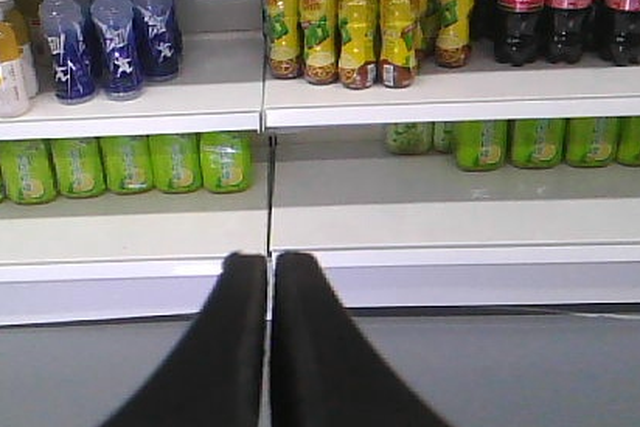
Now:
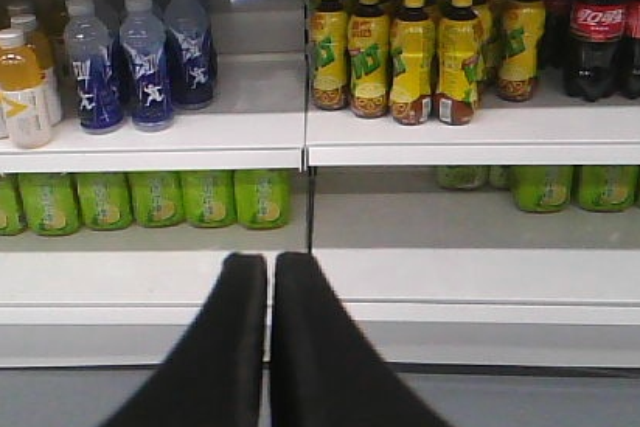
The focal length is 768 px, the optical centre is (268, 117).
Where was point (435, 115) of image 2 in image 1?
[379, 80]
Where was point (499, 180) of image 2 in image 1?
[441, 144]
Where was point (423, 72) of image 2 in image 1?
[367, 40]
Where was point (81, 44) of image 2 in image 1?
[55, 20]
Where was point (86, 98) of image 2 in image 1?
[60, 71]
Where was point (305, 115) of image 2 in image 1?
[263, 84]
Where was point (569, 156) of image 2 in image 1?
[503, 111]
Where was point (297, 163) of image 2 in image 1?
[256, 125]
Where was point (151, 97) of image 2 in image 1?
[121, 68]
